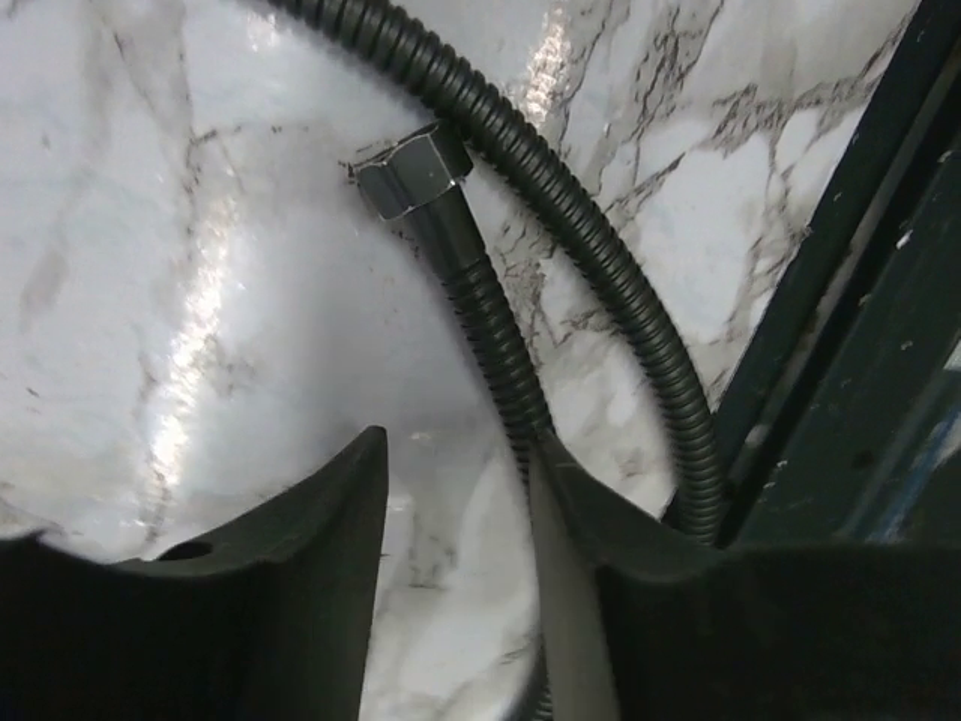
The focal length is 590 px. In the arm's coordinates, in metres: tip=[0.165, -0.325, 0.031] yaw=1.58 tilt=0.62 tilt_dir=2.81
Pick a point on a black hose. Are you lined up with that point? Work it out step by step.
Black hose: at (376, 29)
Spot straight below the gripper: (447, 417)
Offset right in the image: about -0.015 m
Offset up in the image: about 0.093 m
Image right, in the arm's axes = (cos(yaw), sin(yaw)) = (cos(1.58), sin(1.58)) = (-0.009, 1.000)
Image up, in the arm's axes = (-sin(yaw), cos(yaw)) = (-1.000, -0.009)
Move = offset right * image right + offset up * image up = -0.015 * (-0.009, 1.000) + 0.093 * (-1.000, -0.009) = (-0.093, -0.016) m
Target = tip + move = (0.165, -0.325) + (-0.093, -0.016) = (0.072, -0.341) m
Distance to move = sqrt((-0.093)^2 + (-0.016)^2) = 0.094 m
Lined up (within 0.02 m)? 0.094 >= 0.02, so no
